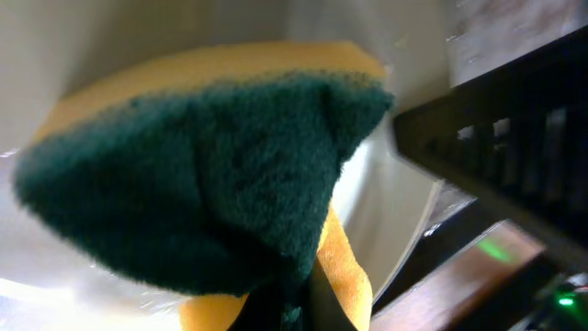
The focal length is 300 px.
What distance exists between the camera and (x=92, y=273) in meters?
0.09

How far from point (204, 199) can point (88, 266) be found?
0.05 metres

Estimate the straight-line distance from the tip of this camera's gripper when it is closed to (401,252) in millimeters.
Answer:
73

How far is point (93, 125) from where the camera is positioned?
0.07 m

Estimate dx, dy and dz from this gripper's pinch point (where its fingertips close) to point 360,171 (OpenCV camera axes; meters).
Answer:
(0.029, -0.031, 0.032)

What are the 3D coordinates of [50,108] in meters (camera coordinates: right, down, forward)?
(-0.056, -0.013, 0.068)

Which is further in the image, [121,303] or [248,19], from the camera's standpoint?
[121,303]

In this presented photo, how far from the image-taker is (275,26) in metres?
0.08

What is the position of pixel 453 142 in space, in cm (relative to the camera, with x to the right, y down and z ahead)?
(5.2, -0.8, 9.7)

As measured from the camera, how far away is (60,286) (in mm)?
89

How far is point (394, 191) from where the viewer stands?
134 millimetres

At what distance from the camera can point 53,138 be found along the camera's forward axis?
0.07 meters

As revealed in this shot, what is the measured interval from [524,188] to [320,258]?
0.06m

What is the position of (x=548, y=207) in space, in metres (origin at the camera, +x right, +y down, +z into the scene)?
(0.069, 0.011, 0.080)

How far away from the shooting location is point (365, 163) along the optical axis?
127 millimetres

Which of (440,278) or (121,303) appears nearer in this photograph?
(121,303)

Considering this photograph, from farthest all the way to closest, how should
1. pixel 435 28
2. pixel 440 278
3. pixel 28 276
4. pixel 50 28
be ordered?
pixel 440 278 → pixel 435 28 → pixel 28 276 → pixel 50 28

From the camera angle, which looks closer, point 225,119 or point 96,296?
point 225,119

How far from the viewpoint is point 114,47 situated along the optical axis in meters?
0.07

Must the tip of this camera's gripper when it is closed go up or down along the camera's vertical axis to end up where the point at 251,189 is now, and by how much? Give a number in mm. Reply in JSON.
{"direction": "up", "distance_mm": 28}

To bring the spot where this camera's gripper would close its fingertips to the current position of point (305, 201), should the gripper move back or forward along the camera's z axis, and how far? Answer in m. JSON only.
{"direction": "back", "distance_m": 0.021}

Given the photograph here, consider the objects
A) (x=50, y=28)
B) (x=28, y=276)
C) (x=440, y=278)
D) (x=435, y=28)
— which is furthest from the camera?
(x=440, y=278)

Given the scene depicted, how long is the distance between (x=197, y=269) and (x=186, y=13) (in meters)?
0.07

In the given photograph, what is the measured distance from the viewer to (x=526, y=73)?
0.227 ft

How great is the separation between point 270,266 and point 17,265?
0.07 m

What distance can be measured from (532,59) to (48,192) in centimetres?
11.8
